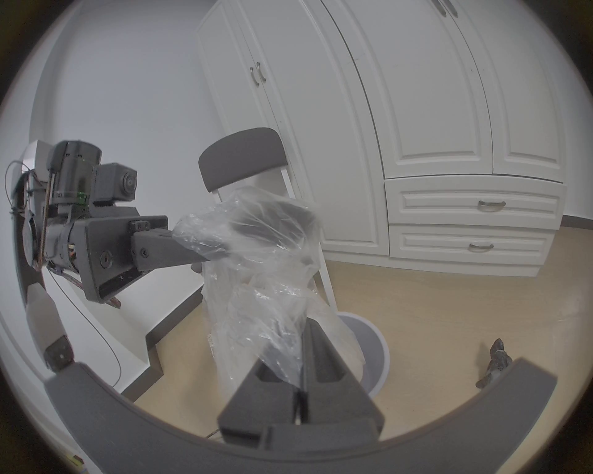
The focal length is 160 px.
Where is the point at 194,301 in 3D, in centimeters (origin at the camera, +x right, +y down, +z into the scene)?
(-67.6, 42.2, 91.2)

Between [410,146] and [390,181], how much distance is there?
0.142 m

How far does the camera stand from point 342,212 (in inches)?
28.09

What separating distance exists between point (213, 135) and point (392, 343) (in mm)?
1499

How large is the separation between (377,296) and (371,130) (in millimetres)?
649

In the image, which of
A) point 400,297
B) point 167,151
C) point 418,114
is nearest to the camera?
point 418,114

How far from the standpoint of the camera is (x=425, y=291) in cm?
54.0

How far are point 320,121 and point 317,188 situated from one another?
0.289m

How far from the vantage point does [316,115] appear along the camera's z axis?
1.738 feet

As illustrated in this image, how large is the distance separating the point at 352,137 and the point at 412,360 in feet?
2.562

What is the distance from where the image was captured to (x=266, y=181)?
0.866 m

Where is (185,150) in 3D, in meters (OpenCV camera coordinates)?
(-0.703, -0.556, 0.813)

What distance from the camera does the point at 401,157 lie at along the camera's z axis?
455 millimetres

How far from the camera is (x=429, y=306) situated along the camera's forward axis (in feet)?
1.572

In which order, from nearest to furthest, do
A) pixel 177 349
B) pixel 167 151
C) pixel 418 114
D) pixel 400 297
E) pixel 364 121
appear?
pixel 418 114
pixel 364 121
pixel 400 297
pixel 177 349
pixel 167 151

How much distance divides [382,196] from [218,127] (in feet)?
3.704

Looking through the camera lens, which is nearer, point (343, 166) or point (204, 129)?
point (343, 166)

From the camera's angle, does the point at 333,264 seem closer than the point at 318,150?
No

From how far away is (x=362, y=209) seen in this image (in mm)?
649

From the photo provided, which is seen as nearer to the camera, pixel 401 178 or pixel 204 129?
pixel 401 178

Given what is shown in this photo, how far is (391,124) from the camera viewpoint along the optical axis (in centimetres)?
41.3

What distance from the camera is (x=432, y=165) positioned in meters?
0.403

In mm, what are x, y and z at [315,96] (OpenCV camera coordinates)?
(73, -535, 481)
